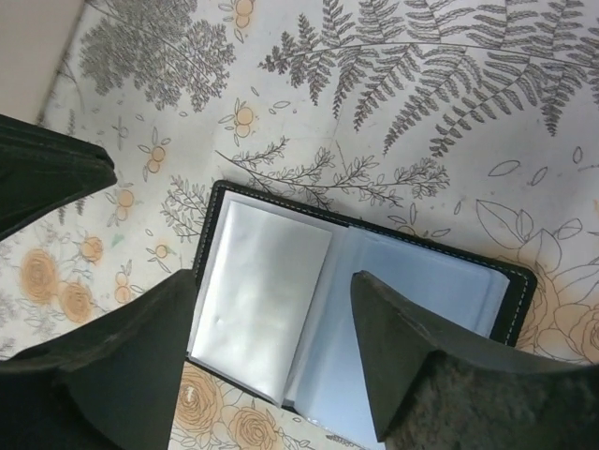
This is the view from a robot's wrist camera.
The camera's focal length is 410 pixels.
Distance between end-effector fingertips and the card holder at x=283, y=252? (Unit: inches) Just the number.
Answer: 2.5
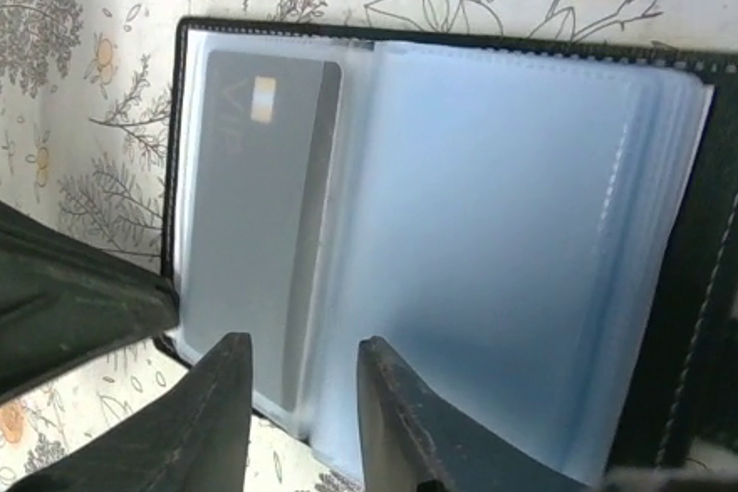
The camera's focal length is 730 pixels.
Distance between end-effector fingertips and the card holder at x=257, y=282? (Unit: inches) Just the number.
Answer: 1.8
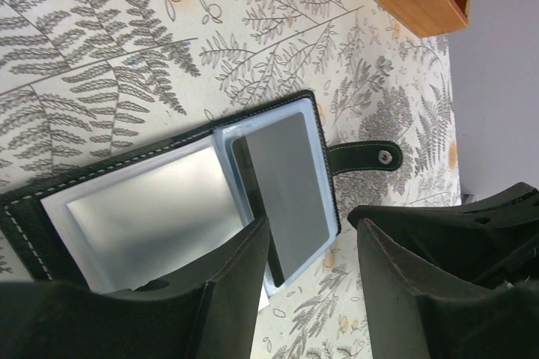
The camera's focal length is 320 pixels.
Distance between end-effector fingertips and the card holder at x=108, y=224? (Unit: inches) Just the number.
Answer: 3.2
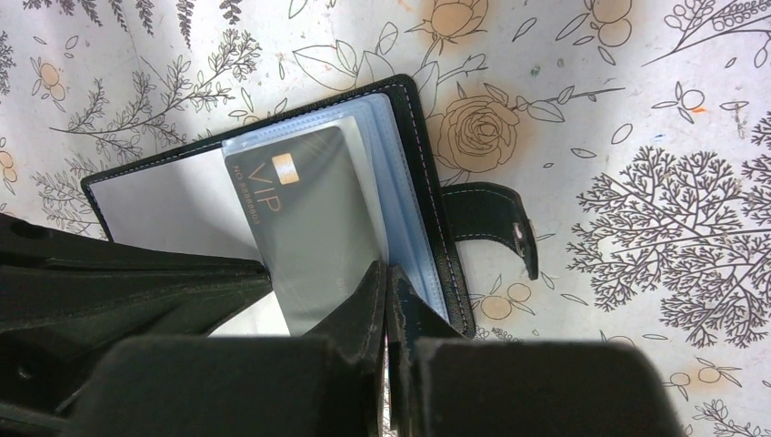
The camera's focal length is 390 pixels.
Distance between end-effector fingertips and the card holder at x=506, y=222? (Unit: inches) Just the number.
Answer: 1.9
